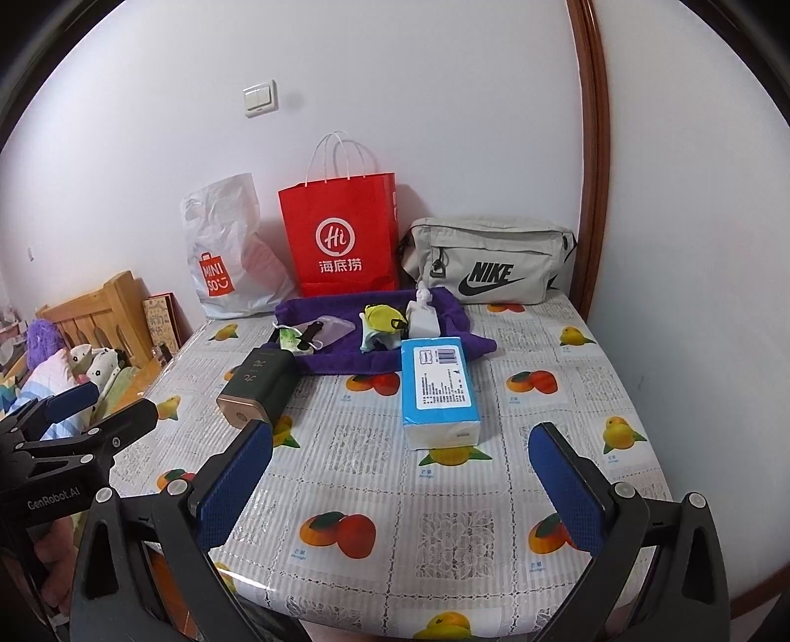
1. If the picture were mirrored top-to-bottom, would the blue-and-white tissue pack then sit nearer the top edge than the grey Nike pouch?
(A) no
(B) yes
B
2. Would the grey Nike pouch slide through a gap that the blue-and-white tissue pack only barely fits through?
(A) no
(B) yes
A
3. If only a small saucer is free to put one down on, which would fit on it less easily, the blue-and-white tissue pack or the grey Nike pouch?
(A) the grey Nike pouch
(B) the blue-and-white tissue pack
A
